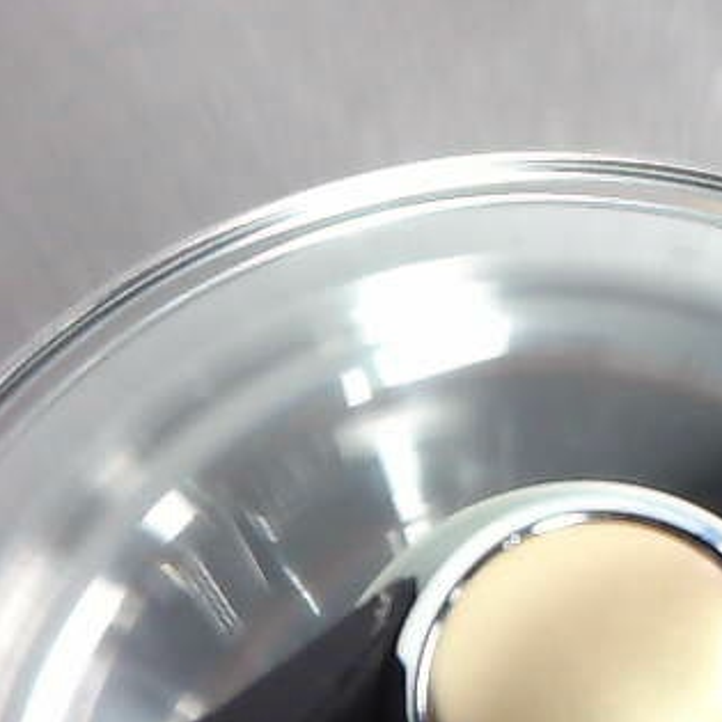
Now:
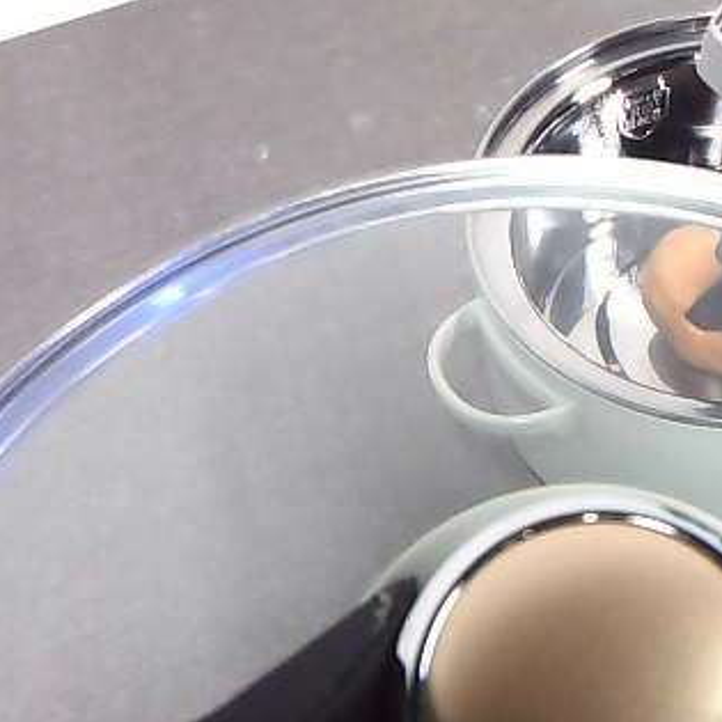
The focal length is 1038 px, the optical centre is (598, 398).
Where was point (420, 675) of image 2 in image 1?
moved
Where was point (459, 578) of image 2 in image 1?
moved
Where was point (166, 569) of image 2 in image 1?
out of view
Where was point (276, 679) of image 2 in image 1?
on the gripper
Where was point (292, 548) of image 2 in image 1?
out of view
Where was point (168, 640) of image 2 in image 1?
out of view
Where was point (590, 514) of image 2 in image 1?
moved
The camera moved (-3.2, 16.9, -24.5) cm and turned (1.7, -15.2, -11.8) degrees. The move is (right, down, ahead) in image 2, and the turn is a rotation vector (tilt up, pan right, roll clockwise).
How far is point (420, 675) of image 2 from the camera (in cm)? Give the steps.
Match in image 1: it moved, so can't triangulate
Depth by eye ≈ 10.4 cm
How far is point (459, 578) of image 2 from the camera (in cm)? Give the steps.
Match in image 1: it moved, so can't triangulate
Depth by eye ≈ 10.7 cm
